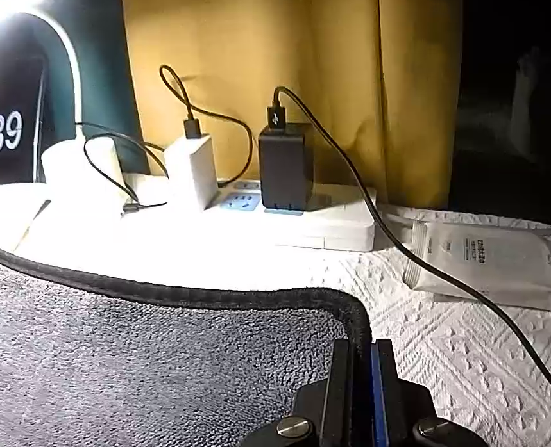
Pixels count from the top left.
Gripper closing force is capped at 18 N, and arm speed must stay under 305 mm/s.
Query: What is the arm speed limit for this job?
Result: 305 mm/s
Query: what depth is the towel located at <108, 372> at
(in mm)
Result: About 166 millimeters.
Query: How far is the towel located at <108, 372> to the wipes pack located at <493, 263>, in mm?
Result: About 263 millimeters.
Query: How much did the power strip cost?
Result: Can't tell from the photo
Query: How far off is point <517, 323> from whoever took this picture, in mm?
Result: About 229 millimeters.
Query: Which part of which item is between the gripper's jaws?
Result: The dark edge of the grey fabric
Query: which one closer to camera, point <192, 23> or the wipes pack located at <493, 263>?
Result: The wipes pack located at <493, 263>.
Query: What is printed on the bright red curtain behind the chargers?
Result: The curtain there is yellow, not red, and looks plain
